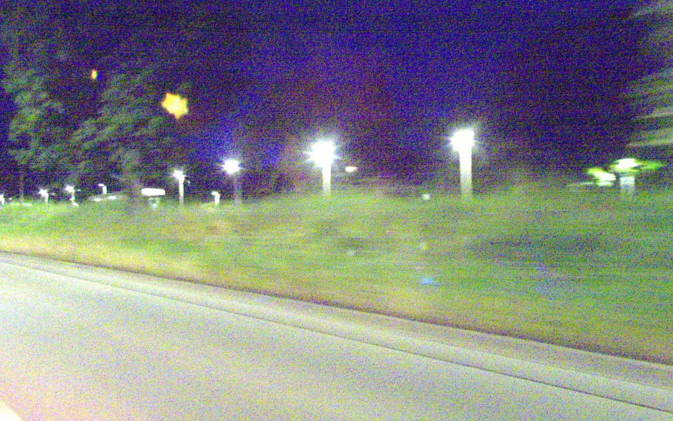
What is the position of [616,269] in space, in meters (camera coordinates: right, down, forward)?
(3.31, 0.67, 5.62)

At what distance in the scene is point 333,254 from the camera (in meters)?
9.23

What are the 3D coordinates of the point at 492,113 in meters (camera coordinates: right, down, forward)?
(9.22, -5.56, 28.39)

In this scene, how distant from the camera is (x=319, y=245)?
32.2ft

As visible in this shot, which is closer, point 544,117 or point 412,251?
point 412,251

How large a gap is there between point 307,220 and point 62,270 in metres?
7.49

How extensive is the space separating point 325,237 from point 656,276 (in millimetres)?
5903

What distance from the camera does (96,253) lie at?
43.4 feet

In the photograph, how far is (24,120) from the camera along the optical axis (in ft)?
66.1

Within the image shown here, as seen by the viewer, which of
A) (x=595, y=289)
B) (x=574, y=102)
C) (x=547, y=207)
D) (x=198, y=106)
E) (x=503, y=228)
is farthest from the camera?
(x=574, y=102)

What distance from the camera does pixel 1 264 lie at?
15.6 metres

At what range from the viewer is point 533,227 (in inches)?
289

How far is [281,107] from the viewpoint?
3579 cm

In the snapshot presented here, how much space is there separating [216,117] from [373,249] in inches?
365

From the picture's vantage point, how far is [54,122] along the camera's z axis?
20.3 m

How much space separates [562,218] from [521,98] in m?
21.2

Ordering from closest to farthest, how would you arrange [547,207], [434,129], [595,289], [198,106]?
[595,289] → [547,207] → [198,106] → [434,129]

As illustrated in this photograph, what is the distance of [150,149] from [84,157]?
4.34m

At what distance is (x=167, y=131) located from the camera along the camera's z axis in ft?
49.7

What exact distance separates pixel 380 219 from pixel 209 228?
607 centimetres

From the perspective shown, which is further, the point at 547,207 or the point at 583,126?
the point at 583,126

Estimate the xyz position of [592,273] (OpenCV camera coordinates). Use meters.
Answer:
(3.07, 0.74, 5.74)
